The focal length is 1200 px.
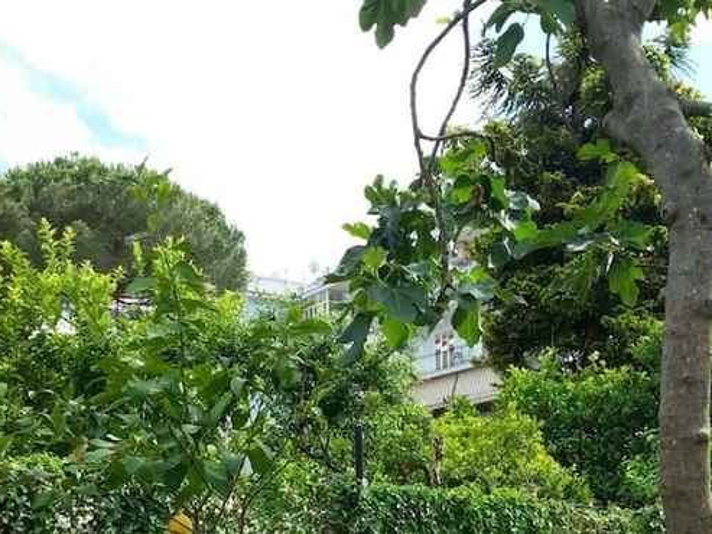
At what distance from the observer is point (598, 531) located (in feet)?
31.2

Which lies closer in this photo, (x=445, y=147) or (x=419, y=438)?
(x=445, y=147)

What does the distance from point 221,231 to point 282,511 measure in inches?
811

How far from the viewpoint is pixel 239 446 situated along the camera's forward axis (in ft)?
10.2

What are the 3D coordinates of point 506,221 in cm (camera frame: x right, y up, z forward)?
(29, 9, 231)

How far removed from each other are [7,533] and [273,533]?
1.79 metres

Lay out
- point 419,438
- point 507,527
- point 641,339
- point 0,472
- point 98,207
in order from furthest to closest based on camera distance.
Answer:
point 98,207 → point 641,339 → point 419,438 → point 507,527 → point 0,472

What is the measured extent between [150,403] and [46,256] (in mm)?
8301

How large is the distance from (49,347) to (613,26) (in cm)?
816

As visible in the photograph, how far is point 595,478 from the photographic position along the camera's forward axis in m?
14.2

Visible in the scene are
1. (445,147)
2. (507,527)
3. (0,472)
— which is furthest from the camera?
(507,527)

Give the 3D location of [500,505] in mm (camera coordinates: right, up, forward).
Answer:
(1058, -1752, 8797)

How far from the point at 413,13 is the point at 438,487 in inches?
326

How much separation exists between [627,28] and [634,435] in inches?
517

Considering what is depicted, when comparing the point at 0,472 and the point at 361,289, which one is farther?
the point at 0,472

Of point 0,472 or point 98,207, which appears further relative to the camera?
point 98,207

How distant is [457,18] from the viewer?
2264 millimetres

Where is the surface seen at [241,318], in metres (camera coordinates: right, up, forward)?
(-1.20, -0.54, 12.70)

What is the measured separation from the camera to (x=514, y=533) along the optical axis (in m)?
8.77

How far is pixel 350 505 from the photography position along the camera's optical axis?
312 inches

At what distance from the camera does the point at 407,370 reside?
13433 mm

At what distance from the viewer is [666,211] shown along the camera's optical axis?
1936 mm

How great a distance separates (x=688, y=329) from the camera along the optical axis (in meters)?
1.88
